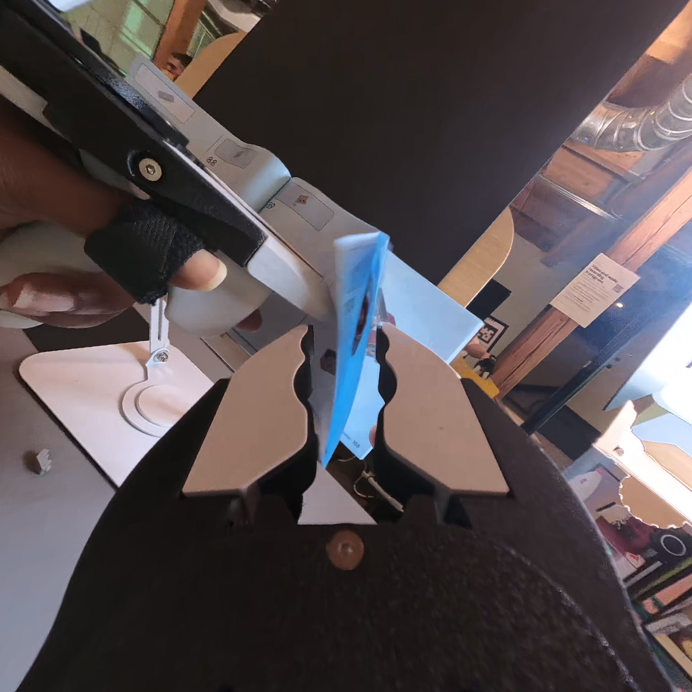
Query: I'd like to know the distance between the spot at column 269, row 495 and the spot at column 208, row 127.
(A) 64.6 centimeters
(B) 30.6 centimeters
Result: B
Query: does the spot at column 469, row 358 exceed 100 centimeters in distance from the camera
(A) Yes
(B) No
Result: A
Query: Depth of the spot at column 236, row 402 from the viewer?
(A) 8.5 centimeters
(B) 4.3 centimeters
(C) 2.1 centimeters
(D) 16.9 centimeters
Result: A
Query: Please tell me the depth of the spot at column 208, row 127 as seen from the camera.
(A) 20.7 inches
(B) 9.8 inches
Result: B
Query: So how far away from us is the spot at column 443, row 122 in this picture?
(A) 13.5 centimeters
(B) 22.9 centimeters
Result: B
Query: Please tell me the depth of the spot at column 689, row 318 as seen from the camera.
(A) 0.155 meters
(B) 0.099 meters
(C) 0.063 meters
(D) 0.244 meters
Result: D
